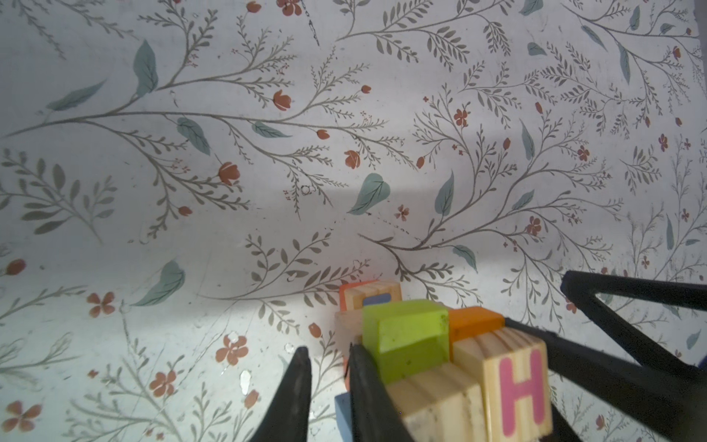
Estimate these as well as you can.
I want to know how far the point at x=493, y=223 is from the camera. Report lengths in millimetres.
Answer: Somewhere near 197 millimetres.
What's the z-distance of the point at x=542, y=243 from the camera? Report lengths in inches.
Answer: I'd estimate 8.3 inches.
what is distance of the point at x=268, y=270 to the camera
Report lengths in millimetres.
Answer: 148 millimetres, roughly.
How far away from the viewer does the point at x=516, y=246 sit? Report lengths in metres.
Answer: Depth: 0.202 metres.
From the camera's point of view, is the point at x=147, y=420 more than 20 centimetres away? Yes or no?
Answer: No
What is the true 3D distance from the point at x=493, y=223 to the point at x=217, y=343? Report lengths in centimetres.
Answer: Close to 21.0 centimetres.
